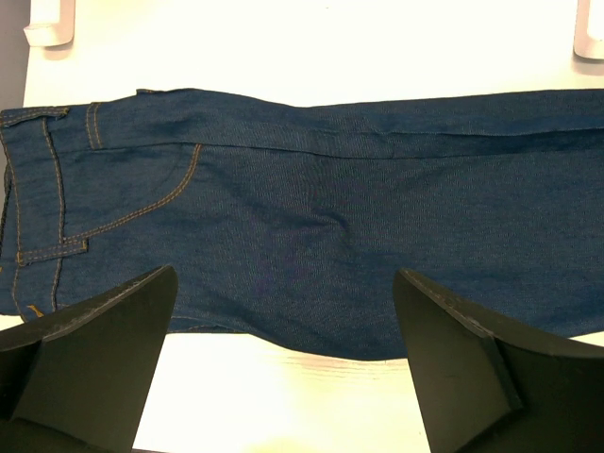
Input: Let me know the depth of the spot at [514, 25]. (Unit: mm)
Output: I'd estimate 323 millimeters.
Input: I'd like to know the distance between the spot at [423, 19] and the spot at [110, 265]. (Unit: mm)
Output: 358 millimeters
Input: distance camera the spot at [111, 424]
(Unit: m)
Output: I'd say 0.100 meters.
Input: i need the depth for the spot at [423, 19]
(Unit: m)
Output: It's roughly 0.330 meters from the lens.
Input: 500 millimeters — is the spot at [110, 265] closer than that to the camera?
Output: Yes.
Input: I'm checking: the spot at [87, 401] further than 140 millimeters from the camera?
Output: No.
